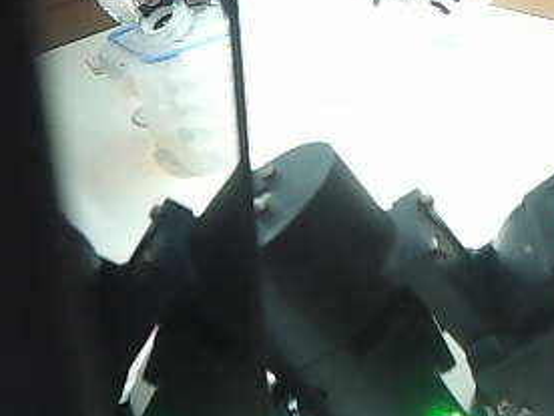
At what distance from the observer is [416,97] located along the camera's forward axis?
79.6cm

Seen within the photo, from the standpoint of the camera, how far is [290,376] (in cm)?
27.4

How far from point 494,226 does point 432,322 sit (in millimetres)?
445

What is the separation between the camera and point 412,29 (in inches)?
29.05

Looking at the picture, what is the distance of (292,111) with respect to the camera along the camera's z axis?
0.812 metres

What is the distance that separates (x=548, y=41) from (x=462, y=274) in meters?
0.911

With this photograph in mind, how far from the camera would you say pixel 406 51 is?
28.99 inches

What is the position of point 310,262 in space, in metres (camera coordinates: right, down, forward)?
(0.009, 0.015, 0.257)

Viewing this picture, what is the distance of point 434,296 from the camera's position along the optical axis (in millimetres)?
264

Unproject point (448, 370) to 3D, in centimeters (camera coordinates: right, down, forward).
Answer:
(5.1, 4.8, 27.1)

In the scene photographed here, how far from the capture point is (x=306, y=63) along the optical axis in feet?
2.556

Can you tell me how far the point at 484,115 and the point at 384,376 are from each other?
2.179ft

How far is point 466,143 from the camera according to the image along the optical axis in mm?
828

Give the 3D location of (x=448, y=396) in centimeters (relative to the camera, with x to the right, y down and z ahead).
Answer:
(5.1, 5.6, 27.0)

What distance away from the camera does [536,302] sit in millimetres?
268
